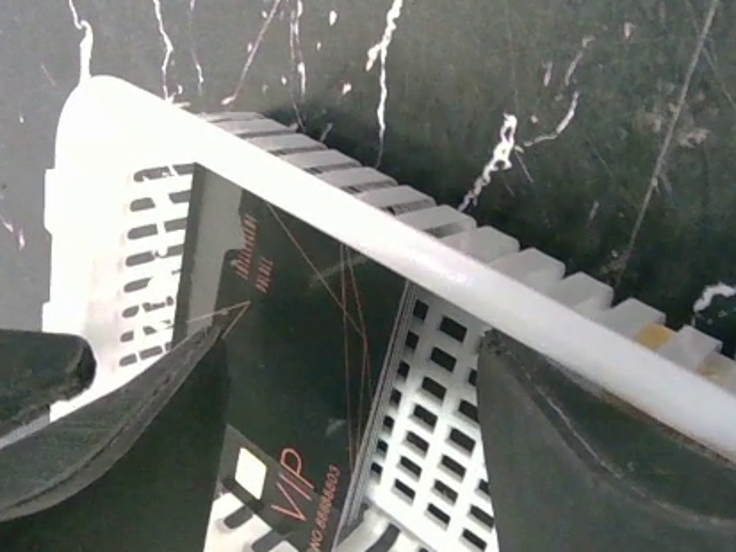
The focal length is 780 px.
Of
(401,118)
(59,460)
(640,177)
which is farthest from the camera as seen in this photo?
(401,118)

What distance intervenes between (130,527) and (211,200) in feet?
0.29

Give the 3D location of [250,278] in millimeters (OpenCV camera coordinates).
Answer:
(-25, 0, 163)

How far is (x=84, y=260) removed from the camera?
0.549ft

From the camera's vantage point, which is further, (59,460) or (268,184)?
(268,184)

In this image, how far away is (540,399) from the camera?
0.353 feet

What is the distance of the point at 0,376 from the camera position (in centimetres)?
14.8

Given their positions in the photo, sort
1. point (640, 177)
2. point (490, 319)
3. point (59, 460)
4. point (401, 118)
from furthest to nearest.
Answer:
point (401, 118) → point (640, 177) → point (490, 319) → point (59, 460)

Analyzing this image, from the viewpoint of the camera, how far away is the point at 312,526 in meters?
0.17

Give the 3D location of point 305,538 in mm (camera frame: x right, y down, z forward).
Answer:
(-14, 58, 174)

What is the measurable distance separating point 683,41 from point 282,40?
0.09 meters

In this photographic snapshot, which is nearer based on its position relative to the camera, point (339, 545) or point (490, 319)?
point (490, 319)

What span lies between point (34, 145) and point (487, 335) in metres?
0.18

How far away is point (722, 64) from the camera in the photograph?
0.12 m

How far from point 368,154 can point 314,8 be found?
3.3cm

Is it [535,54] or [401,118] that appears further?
[401,118]

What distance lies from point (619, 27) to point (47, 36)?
17.4 cm

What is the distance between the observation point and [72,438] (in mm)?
90

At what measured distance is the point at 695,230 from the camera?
0.415 ft

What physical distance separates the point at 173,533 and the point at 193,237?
80mm

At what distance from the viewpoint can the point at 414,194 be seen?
150 mm

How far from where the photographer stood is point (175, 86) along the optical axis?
0.20 m

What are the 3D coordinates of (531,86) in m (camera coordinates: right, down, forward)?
(0.029, -0.034, 0.137)
